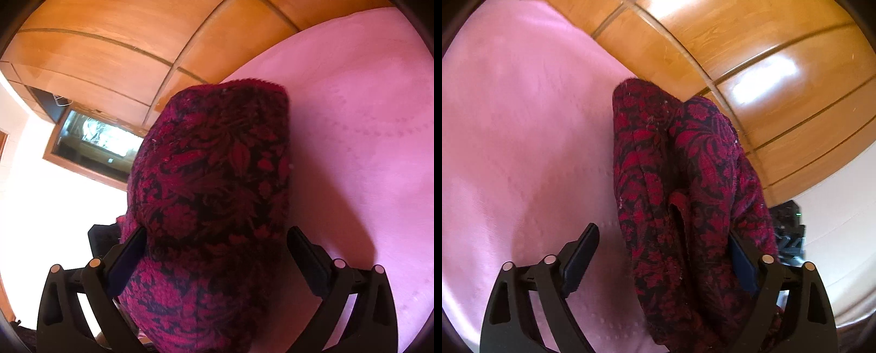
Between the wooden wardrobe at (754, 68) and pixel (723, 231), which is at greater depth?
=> the wooden wardrobe at (754, 68)
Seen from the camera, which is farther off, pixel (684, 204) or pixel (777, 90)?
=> pixel (777, 90)
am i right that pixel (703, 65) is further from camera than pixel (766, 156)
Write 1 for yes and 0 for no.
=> 0
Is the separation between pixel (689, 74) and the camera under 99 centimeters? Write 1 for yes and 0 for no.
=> 1
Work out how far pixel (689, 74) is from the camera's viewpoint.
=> 43.1 centimeters
